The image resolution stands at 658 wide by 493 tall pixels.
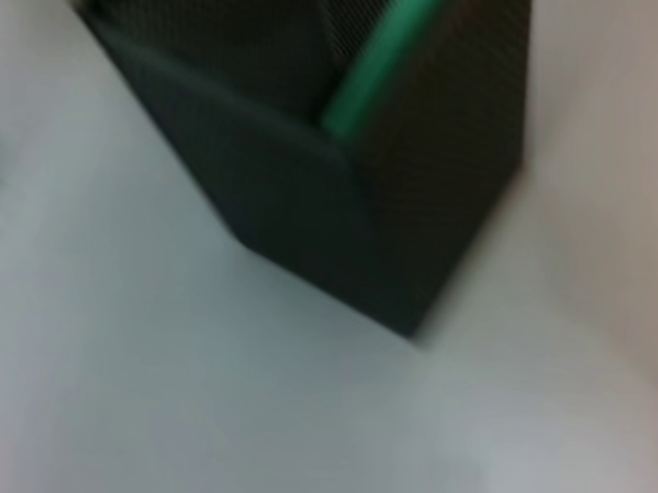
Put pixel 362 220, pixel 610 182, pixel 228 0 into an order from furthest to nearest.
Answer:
pixel 610 182, pixel 228 0, pixel 362 220

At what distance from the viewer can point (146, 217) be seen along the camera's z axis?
0.886ft

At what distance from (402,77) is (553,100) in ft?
0.407

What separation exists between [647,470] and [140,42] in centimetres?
16.3

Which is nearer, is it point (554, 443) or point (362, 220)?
point (362, 220)

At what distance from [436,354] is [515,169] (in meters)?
0.063

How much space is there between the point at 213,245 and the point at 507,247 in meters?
0.092

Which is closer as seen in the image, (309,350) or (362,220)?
(362,220)

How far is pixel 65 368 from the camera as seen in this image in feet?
0.833

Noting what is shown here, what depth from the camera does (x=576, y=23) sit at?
27.1 centimetres

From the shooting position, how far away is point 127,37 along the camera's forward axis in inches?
6.57

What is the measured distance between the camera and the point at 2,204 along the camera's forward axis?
282 millimetres

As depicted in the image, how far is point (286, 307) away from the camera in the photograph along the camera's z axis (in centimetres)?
24.9

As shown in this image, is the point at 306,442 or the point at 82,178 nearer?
the point at 306,442

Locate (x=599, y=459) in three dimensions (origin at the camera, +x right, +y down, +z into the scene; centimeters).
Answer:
(7.1, 5.7, 21.7)

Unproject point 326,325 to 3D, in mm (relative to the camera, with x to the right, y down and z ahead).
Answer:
(-1, 24, 245)

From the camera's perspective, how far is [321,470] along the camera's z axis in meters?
0.228

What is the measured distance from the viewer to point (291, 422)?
0.770 feet

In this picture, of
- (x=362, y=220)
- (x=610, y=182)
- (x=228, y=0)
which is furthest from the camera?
(x=610, y=182)

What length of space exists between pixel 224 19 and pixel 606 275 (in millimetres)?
129

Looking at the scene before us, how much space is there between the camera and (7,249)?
274mm

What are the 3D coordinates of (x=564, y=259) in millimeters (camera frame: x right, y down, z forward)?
(69, 4, 241)

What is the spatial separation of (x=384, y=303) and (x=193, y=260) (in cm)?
7.0
